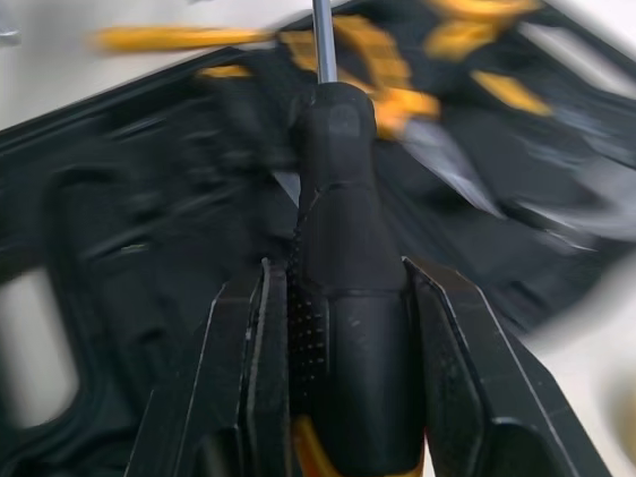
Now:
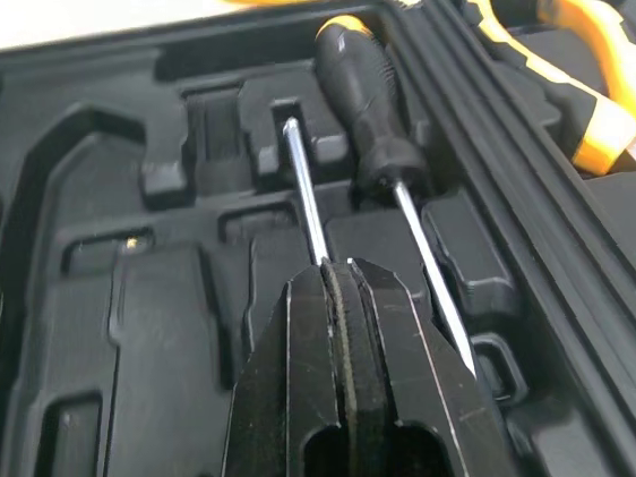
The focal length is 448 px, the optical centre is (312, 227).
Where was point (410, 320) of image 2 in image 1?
on the gripper
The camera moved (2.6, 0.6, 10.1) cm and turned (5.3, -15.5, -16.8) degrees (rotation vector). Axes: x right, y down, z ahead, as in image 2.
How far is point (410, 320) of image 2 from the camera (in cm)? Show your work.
Same point in image 1: it moves with the camera, so can't triangulate
Depth ≈ 7.2 cm
